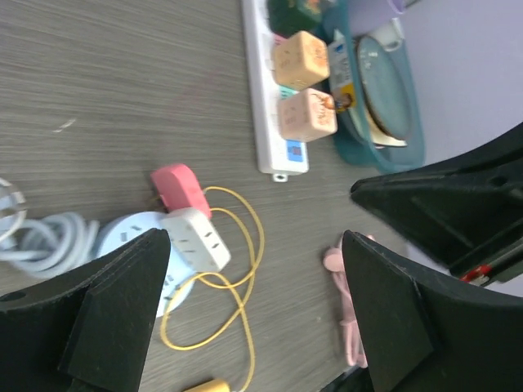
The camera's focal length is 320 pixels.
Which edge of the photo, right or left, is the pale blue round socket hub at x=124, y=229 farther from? right
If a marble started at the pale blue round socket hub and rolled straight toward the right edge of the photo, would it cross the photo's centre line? yes
